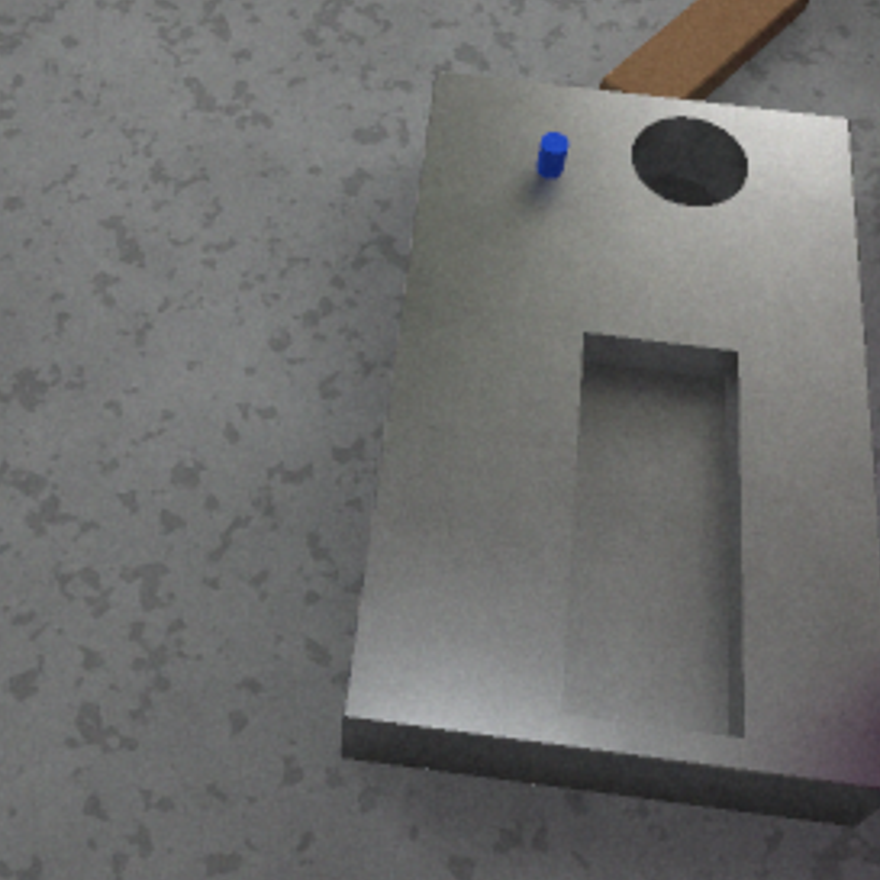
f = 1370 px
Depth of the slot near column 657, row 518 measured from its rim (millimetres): 13
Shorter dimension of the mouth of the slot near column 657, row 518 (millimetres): 38
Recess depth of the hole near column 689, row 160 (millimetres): 25
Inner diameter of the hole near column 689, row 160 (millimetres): 32
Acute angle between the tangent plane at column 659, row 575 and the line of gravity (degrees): 90
